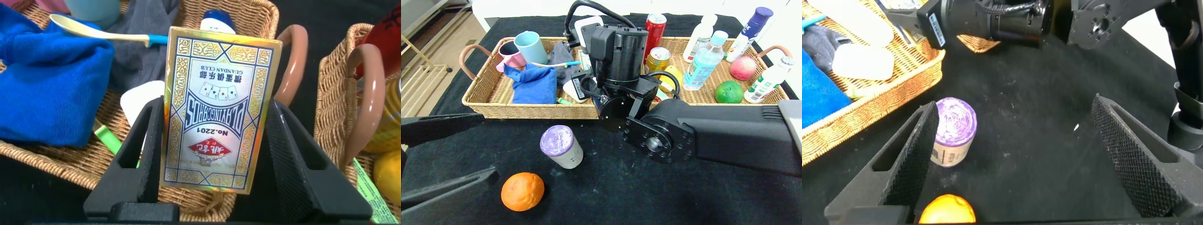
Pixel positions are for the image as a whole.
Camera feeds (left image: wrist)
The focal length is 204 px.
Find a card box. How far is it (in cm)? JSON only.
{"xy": [215, 109], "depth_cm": 12.4}
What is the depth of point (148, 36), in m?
0.245
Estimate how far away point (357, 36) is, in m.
0.267
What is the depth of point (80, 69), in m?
0.198
